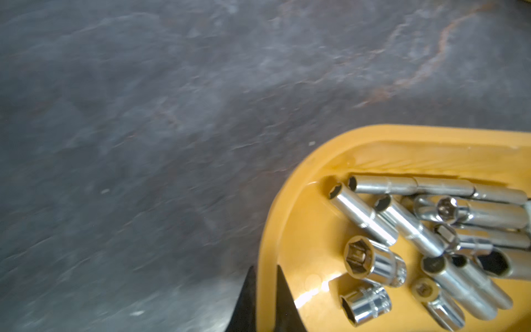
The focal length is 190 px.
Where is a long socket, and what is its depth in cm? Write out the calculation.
Location: (417, 234)
Endpoints: (402, 235), (417, 219)
Size in the image = √((417 - 402)² + (235 - 219)²) = 22 px
Physical size ≈ 1.4 cm
Distance = focal length · physical size / size in the image = 190 · 1.4 / 22 = 12.1 cm
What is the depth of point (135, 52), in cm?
12.3
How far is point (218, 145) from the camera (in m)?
0.12
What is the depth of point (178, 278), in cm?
11.4
